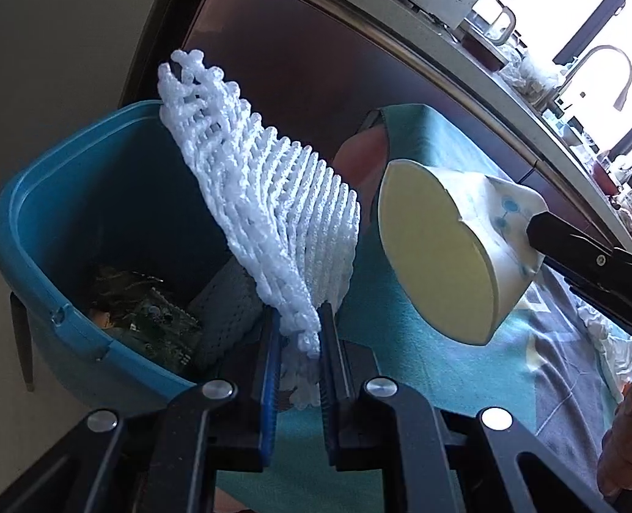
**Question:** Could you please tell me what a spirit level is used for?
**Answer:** A spirit level is used to check whether a surface is perfectly horizontal or vertical.

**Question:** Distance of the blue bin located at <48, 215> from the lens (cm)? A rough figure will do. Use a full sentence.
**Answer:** In camera coordinates, the blue bin located at <48, 215> has a depth of 20 centimetres.

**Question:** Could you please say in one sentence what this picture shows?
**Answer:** A black gripper holds a piece of white foam netting beside an open blue bin, while another black tool holds a paper cup nearby in what looks like a kitchen.

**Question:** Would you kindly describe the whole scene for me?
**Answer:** In what appears to be a kitchen, black gripper jaws hold white foam netting next to a blue bin with some crumpled packaging inside. To the right, another black gripping tool holds a pale paper cup with a blue pattern, in front of a person in teal and grey clothing. A counter with a faucet and assorted items runs along the upper right, near a bright window.

